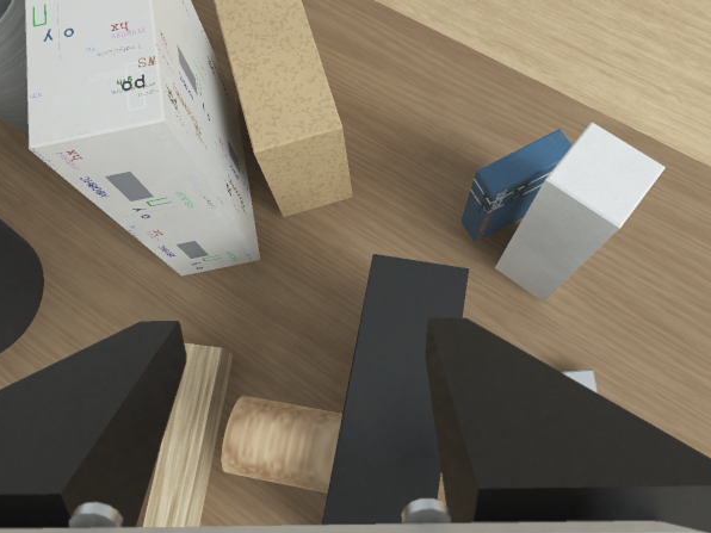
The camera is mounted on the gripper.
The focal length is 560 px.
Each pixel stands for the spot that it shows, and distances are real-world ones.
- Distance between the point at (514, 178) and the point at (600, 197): 5.7 centimetres
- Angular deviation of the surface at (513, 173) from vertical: 90 degrees
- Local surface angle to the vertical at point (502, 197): 1 degree
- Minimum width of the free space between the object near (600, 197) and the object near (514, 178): 0.6 centimetres
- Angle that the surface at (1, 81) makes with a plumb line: 2 degrees
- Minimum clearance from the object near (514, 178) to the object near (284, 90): 6.3 centimetres
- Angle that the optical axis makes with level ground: 71 degrees
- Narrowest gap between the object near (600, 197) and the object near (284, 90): 8.9 centimetres
